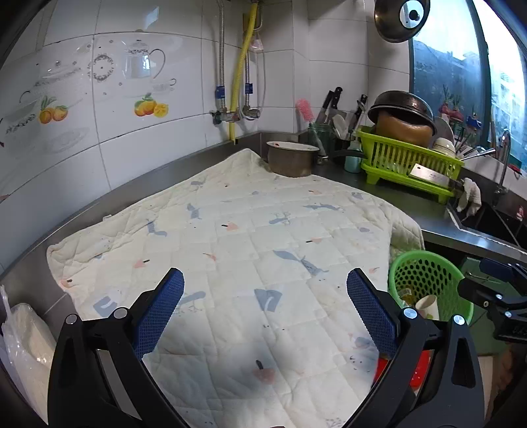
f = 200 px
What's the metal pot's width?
Roughly 16.0 centimetres.
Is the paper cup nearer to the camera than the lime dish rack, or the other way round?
The paper cup.
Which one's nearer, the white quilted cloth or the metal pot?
The white quilted cloth.
